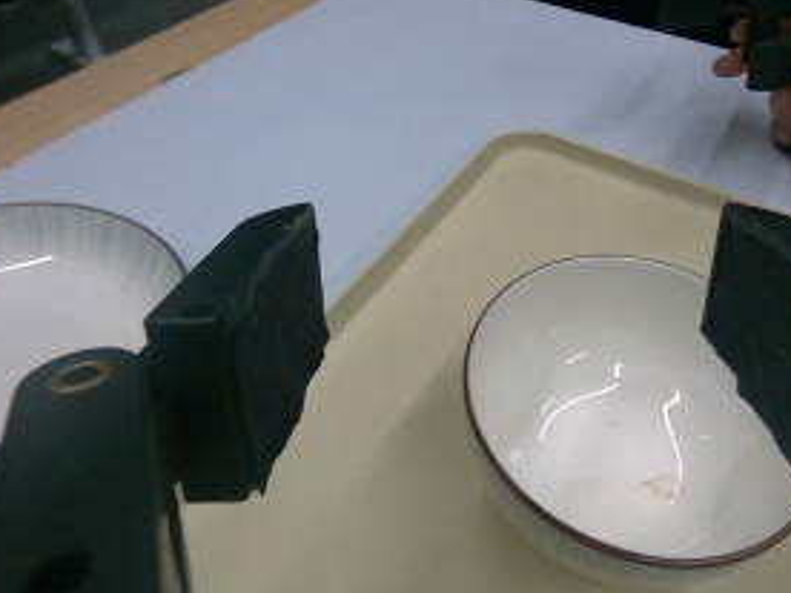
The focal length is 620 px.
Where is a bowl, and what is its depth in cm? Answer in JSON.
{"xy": [643, 479], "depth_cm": 23.7}
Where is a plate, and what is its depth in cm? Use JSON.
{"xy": [10, 285], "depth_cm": 28.7}
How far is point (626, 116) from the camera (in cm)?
43.6
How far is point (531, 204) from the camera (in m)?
0.36
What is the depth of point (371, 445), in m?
0.25
